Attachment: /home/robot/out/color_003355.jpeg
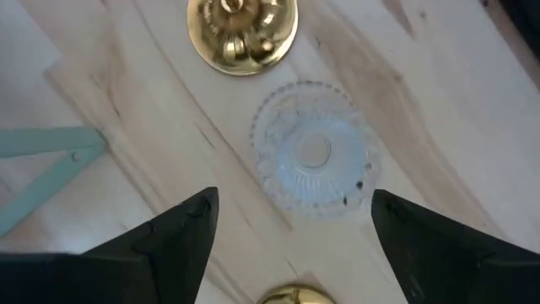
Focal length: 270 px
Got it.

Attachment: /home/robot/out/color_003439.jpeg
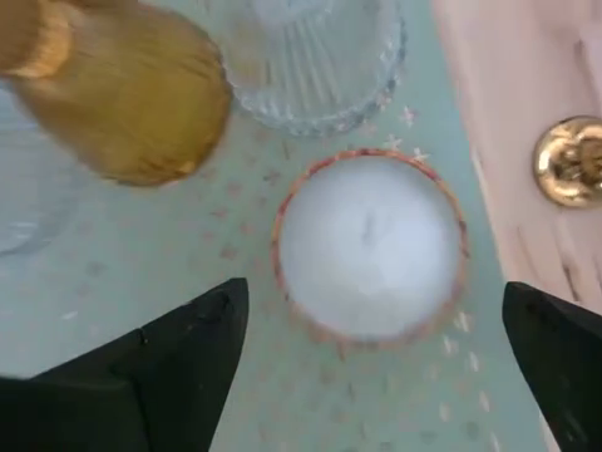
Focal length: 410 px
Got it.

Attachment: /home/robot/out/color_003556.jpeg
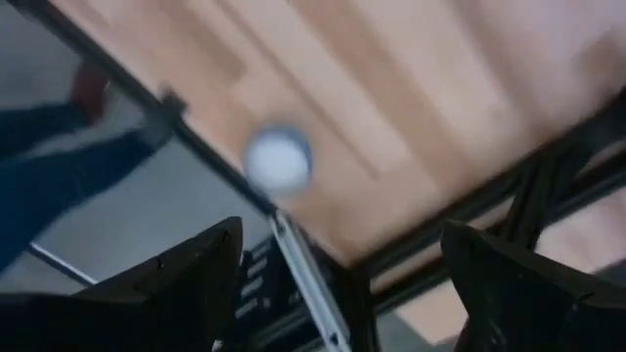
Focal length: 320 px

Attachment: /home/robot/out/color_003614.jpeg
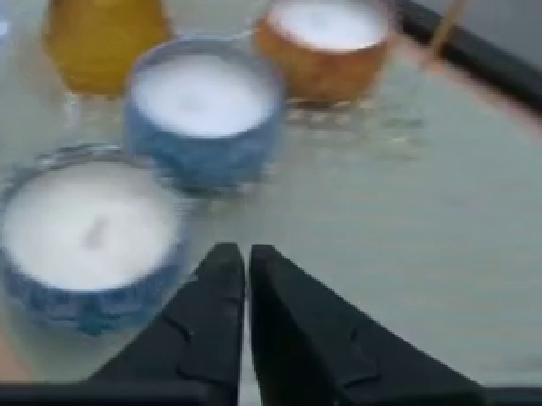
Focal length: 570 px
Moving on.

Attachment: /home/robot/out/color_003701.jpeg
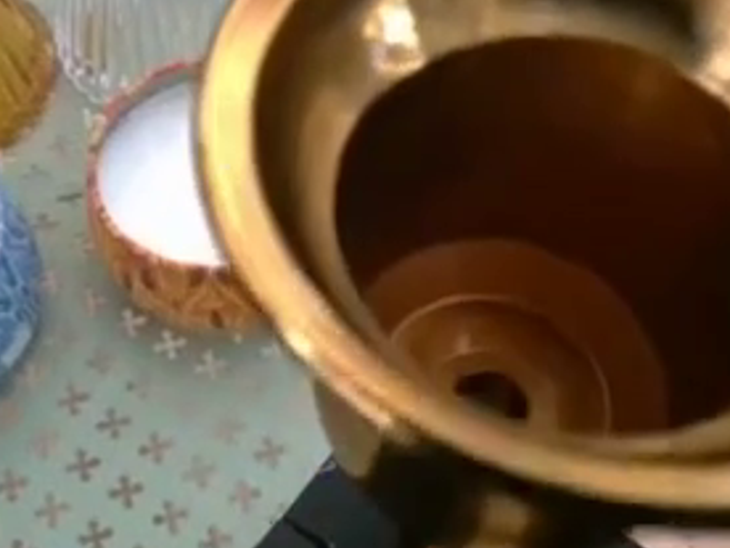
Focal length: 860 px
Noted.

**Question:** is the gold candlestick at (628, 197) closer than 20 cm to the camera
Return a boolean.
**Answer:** true

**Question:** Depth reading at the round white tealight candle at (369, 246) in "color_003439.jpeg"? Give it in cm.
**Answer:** 12.1

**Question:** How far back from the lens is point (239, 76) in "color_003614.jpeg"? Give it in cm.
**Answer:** 22.8

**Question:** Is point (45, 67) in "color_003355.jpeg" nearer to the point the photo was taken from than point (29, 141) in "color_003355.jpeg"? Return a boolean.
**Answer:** false

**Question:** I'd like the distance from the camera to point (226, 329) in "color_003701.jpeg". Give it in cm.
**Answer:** 18.7

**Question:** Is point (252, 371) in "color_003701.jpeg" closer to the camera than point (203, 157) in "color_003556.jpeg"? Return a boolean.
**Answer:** true

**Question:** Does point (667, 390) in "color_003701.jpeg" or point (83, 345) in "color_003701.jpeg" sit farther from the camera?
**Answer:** point (83, 345) in "color_003701.jpeg"

